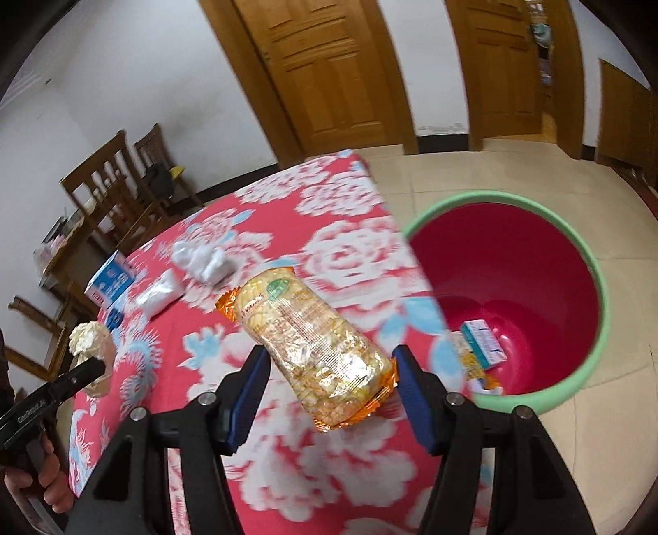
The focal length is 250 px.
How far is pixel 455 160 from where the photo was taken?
125.7 cm

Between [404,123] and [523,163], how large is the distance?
2.613ft

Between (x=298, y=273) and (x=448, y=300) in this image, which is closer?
(x=298, y=273)

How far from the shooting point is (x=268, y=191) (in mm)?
372

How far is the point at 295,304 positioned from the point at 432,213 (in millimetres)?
216

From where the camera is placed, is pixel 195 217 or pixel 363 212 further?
pixel 195 217

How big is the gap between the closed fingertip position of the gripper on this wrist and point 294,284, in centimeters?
4.3

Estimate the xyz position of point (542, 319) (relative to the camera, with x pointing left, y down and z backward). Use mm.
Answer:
(-304, 47, -265)

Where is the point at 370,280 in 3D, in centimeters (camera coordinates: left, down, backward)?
(-3.2, -0.4, -19.6)

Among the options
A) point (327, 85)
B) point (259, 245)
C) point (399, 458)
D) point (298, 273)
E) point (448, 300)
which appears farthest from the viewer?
point (327, 85)

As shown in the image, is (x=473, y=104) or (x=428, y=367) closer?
(x=428, y=367)

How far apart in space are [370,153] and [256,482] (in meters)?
1.848

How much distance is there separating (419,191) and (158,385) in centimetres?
128.4

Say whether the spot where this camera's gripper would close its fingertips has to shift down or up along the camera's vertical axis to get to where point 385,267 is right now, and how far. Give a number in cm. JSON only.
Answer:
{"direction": "up", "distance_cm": 5.1}

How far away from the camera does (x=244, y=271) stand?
0.258 meters

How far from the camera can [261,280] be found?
0.139 meters

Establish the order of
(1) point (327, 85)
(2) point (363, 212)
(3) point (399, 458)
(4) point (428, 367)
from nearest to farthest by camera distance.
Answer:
(3) point (399, 458) < (4) point (428, 367) < (2) point (363, 212) < (1) point (327, 85)

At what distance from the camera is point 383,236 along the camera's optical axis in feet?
0.730

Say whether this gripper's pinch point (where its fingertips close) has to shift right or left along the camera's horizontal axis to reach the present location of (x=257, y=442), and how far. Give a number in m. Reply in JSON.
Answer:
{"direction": "left", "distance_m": 0.050}

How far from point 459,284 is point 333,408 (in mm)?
312

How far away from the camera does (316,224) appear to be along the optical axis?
269mm

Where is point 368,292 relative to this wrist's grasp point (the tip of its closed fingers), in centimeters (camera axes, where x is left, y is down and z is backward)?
(-2.8, -3.1, -5.9)

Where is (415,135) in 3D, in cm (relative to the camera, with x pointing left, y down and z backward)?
(-54.2, -94.8, -132.1)

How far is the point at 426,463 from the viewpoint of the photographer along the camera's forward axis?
104 millimetres

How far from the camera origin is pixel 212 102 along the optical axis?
1279 mm

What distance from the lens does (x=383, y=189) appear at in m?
1.265

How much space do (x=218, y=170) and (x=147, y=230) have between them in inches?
40.05
